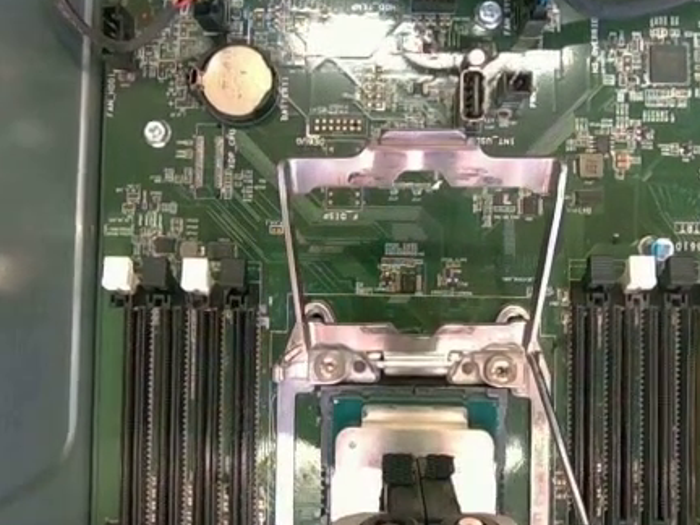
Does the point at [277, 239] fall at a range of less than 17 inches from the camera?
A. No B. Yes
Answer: B. Yes
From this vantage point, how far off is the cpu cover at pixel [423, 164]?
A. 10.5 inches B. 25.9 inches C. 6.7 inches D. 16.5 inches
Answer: C. 6.7 inches
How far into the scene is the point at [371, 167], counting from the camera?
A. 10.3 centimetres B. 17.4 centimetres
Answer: B. 17.4 centimetres
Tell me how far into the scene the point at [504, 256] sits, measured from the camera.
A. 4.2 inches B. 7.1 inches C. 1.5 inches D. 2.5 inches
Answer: B. 7.1 inches
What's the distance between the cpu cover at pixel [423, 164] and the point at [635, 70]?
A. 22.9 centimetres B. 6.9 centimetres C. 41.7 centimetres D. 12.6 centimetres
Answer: B. 6.9 centimetres
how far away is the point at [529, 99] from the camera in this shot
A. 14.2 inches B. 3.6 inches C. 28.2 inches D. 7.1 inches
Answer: D. 7.1 inches
